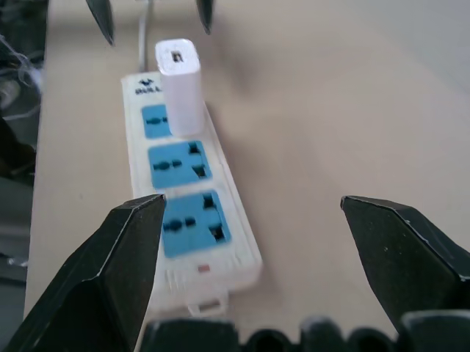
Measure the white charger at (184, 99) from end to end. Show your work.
Actual span ≈ 6.0 cm
Opposite edges: (174, 40), (191, 134)
Apparent span = √((191 − 174)² + (134 − 40)²) = 96 px
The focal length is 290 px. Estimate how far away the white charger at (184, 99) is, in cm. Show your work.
Depth = focal length × actual span ÷ apparent span = 290 × 6.0 ÷ 96 = 18.1 cm
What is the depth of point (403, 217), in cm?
7.2
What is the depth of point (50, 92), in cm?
27.8
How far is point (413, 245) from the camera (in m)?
0.067
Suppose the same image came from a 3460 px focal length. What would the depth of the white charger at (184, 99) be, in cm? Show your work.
Depth = focal length × actual span ÷ apparent span = 3460 × 6.0 ÷ 96 = 216.2 cm
